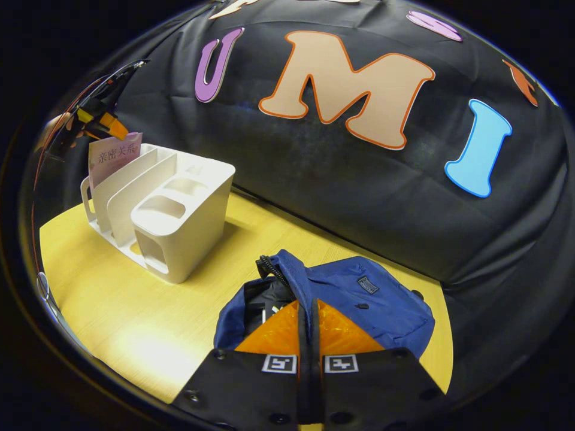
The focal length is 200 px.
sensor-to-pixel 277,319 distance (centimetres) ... 11
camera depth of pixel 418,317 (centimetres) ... 26
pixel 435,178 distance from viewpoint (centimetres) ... 34
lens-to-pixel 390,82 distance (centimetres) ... 27
